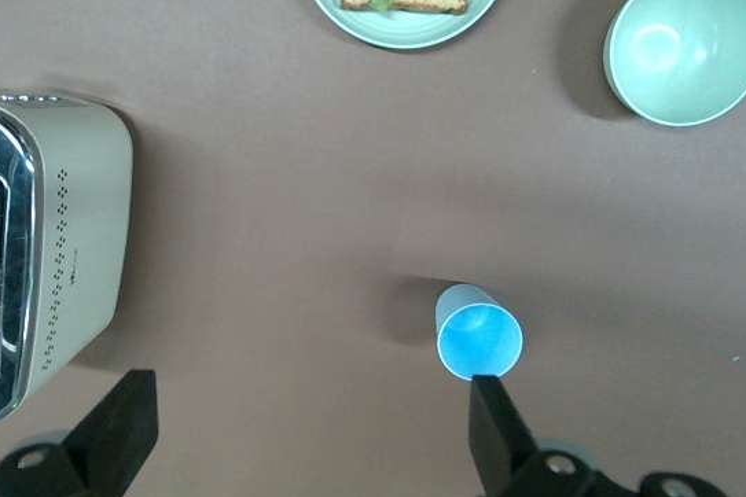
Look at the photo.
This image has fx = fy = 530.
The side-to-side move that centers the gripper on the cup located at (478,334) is 14.4 cm to the right.
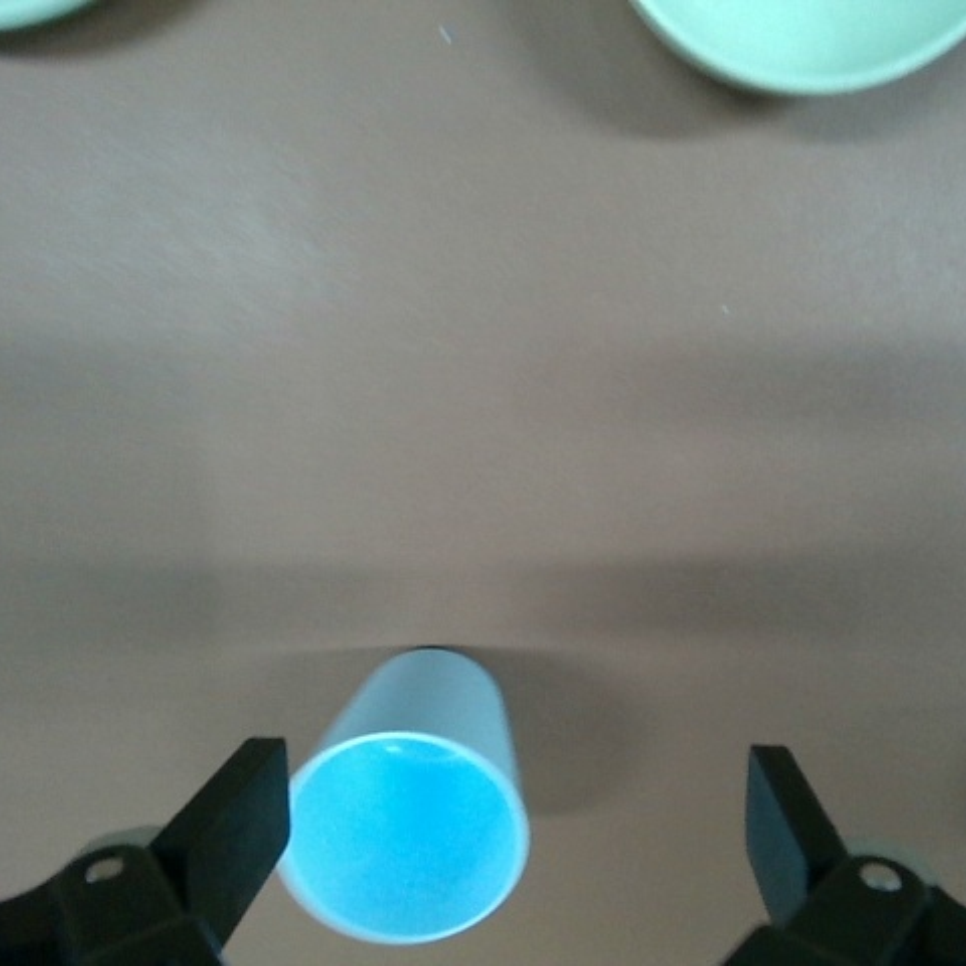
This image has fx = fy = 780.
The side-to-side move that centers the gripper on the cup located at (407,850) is 4.8 cm to the left.
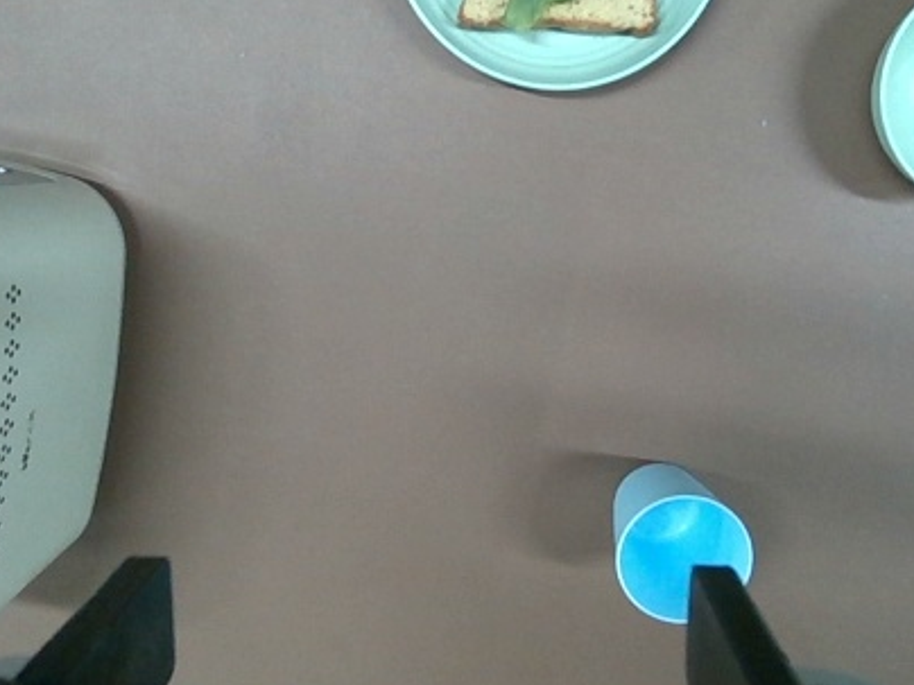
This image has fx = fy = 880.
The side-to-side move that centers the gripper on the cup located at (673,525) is 12.9 cm to the right.
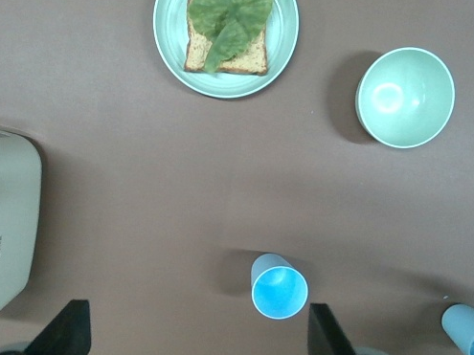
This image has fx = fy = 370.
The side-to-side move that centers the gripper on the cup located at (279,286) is 9.5 cm to the right.
